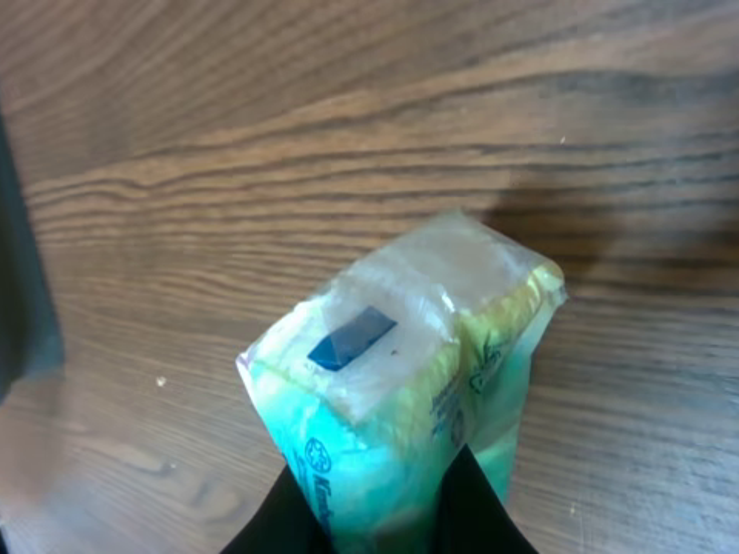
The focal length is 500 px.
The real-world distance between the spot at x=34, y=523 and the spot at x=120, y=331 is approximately 384mm.
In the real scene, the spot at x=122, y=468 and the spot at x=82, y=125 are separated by 213mm, point to point.
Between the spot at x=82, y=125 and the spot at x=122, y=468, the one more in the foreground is the spot at x=82, y=125.
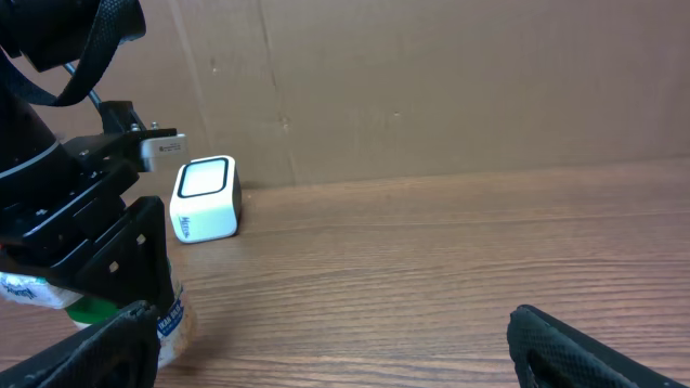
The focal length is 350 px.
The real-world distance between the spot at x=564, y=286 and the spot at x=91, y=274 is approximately 389mm.
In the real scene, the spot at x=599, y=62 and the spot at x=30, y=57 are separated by 645mm, point to point.
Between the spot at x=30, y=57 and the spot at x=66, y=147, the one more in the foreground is the spot at x=30, y=57.
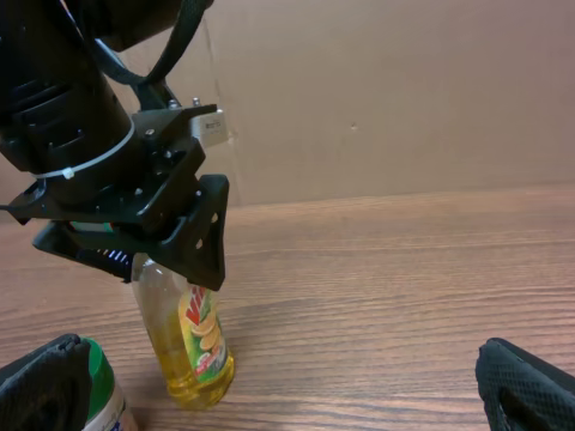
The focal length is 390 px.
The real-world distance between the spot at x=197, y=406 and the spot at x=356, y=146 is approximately 423mm.
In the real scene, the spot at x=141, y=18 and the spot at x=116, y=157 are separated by 67mm, point to point.
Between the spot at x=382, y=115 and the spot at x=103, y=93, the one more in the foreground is the spot at x=103, y=93.
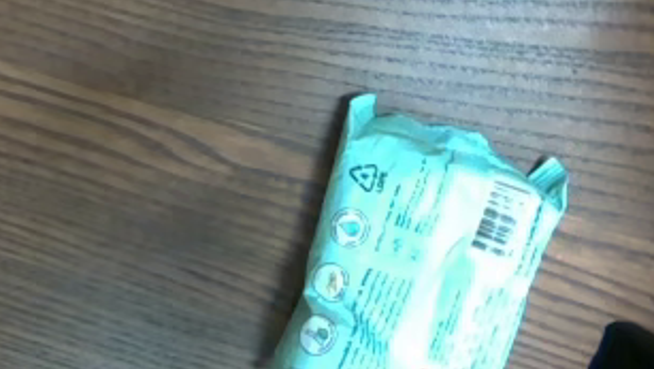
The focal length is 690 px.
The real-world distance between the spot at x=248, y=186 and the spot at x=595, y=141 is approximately 124mm.
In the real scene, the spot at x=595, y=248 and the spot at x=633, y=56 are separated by 69mm, point to point.
